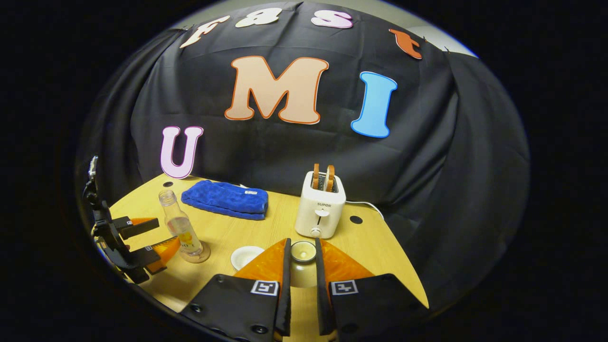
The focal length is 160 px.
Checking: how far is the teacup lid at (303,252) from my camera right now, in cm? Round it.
13 centimeters
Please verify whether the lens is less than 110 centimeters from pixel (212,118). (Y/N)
Y
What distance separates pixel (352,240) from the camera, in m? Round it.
0.44 meters
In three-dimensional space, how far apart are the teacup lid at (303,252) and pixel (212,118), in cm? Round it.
67 centimeters
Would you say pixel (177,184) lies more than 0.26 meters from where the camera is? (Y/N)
Y
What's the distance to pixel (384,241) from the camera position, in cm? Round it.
44 centimeters
